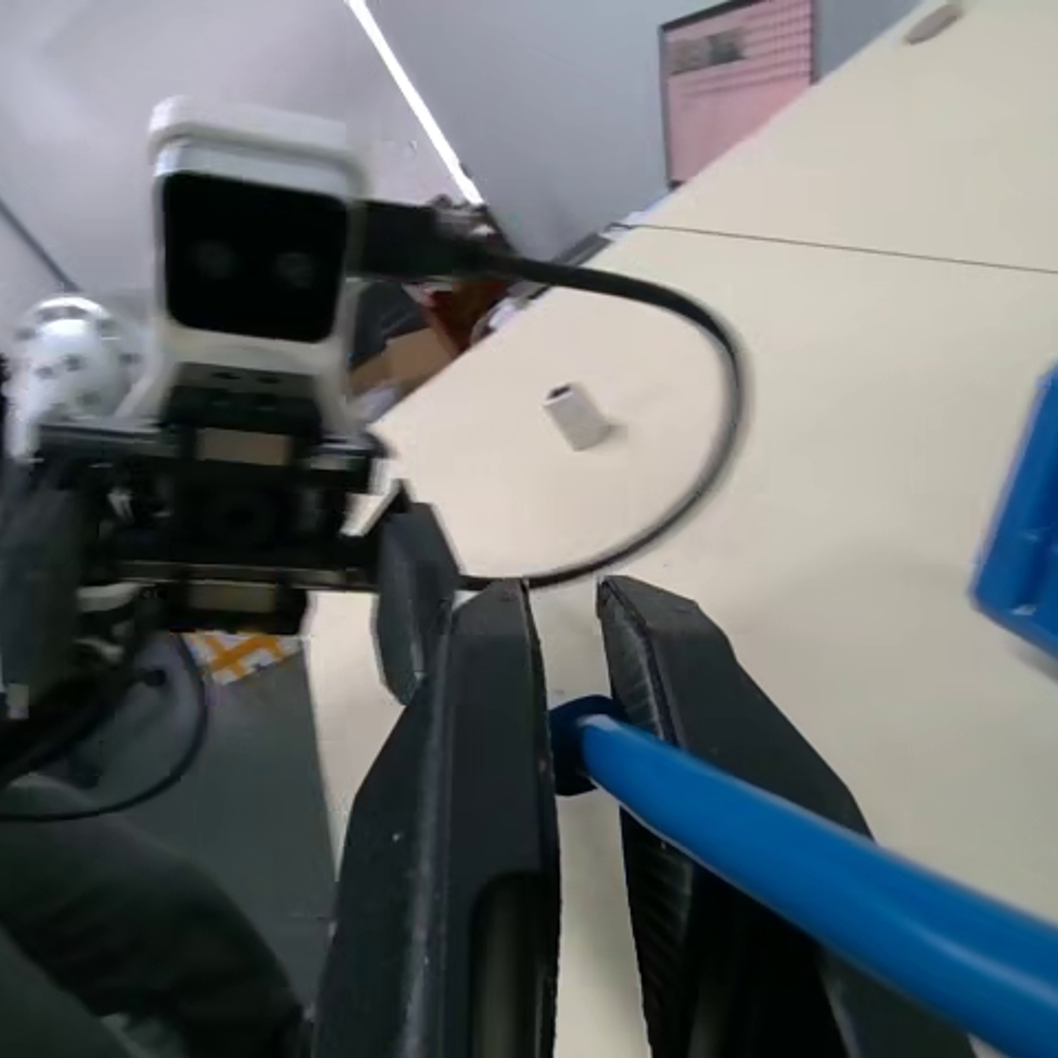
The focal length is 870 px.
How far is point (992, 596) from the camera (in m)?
0.216
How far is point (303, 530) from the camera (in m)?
0.199
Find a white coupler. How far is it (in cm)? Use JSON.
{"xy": [574, 415], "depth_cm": 46.5}
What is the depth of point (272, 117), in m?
0.172
